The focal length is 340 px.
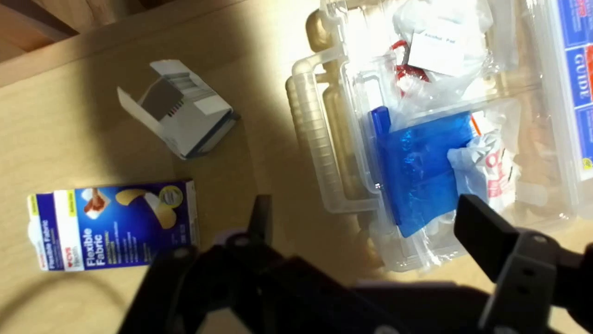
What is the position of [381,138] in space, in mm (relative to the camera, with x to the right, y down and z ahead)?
(69, -25, 282)

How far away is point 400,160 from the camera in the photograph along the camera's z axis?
11.28 inches

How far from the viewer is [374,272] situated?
34.5 centimetres

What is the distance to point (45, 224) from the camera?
0.285 metres

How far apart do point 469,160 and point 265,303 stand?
0.245m

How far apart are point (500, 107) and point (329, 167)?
178 millimetres

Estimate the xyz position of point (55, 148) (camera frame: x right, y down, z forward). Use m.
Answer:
(-0.223, -0.018, 0.312)

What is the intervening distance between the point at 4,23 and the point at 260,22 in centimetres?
21.2

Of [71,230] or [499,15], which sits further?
[499,15]

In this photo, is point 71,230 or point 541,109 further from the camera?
point 541,109

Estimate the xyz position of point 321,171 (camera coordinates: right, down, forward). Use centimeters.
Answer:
(2.0, 0.4, 29.7)

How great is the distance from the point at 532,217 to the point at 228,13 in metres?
0.339

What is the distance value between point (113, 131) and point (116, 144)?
0.041 feet

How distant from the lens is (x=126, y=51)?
0.310m

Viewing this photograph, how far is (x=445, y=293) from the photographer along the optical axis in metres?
0.092

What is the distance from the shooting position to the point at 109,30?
308 mm

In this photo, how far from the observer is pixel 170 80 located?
21.8 cm

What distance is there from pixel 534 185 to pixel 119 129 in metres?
0.392

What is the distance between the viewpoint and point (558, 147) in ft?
0.996

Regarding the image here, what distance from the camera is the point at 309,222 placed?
336 millimetres

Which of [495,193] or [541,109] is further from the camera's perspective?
[541,109]
